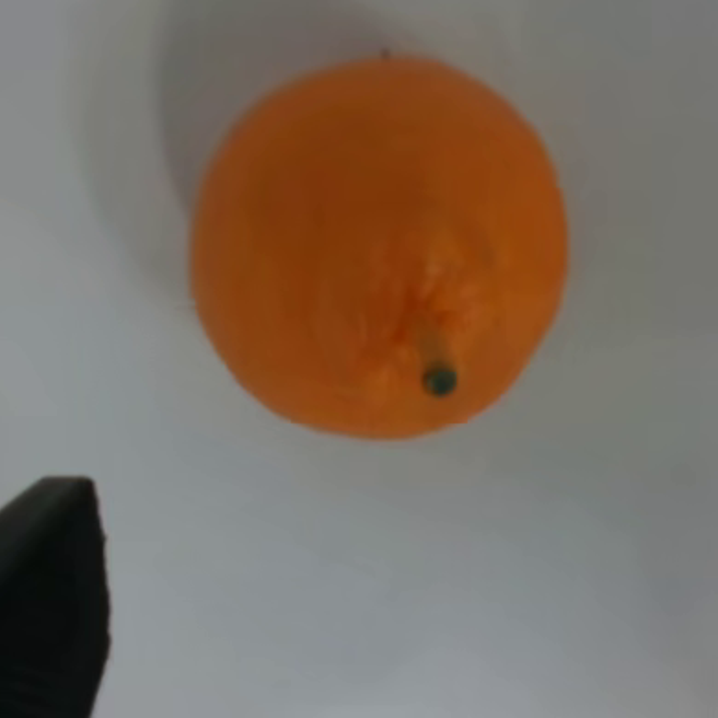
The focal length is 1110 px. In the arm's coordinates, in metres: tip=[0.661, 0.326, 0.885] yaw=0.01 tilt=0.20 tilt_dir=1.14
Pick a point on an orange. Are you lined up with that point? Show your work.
Orange: at (382, 231)
Where the gripper would land: (400, 361)
Offset right in the picture ≈ -0.003 m
Offset up in the picture ≈ 0.021 m
Picture right, in the arm's axes = (cos(yaw), sin(yaw)) = (cos(0.01), sin(0.01)) = (1.000, 0.010)
Picture up, in the arm's axes = (-sin(yaw), cos(yaw)) = (-0.010, 1.000)
Move = offset right × picture right + offset up × picture up = -0.003 × (1.000, 0.010) + 0.021 × (-0.010, 1.000) = (-0.003, 0.021) m
Target = tip + move = (0.661, 0.326) + (-0.003, 0.021) = (0.658, 0.347) m
Distance to move = √((-0.003)² + 0.021²) = 0.021 m
Lined up (within 0.02 m)? 0.021 ≥ 0.02, so no
